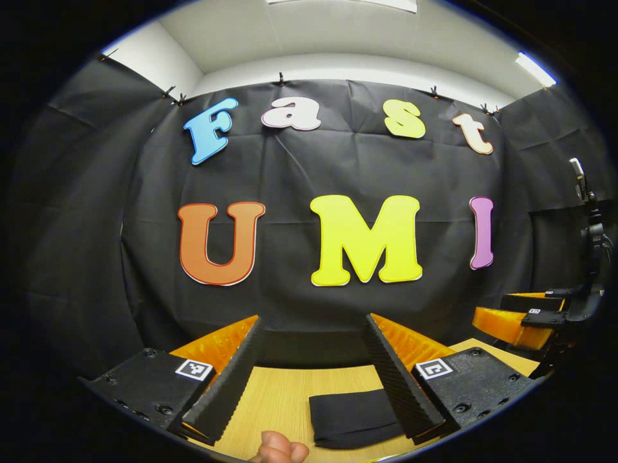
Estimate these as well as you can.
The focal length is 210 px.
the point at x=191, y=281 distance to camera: 0.553 m
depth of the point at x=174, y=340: 0.528 m
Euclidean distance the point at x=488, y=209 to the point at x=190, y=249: 1.079 m
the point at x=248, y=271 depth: 0.555 m
